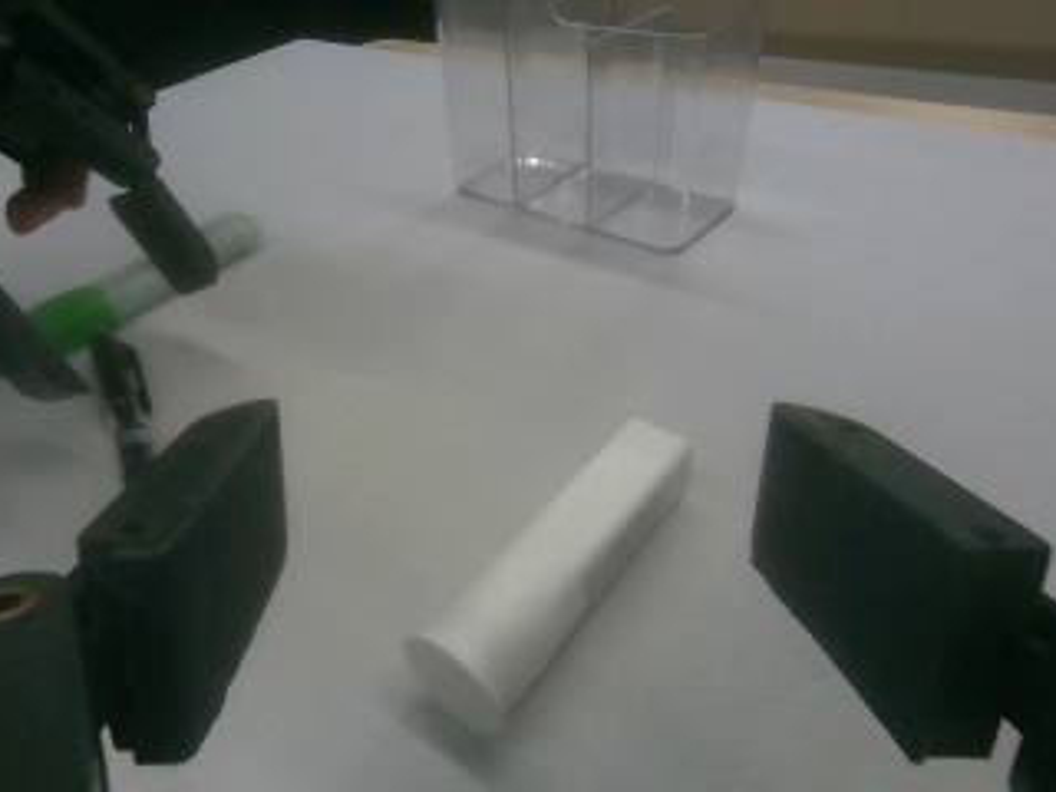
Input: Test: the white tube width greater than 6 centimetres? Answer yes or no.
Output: no
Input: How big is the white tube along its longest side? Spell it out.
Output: nine centimetres
